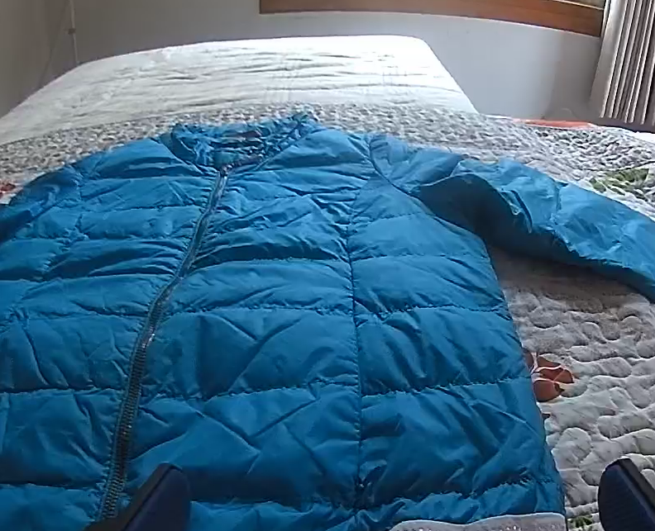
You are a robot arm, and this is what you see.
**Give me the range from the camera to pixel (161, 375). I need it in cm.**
~27.1 centimetres

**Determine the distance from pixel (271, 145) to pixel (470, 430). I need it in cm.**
~42.4 centimetres

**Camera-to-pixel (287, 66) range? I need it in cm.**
~99.2 centimetres

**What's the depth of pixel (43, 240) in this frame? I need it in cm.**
~42.1 centimetres

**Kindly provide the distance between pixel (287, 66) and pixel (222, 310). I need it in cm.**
~81.2 centimetres

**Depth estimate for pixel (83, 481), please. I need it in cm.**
~21.9 centimetres

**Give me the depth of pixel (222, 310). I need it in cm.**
~30.9 centimetres

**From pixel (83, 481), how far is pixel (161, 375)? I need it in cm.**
~7.6 centimetres

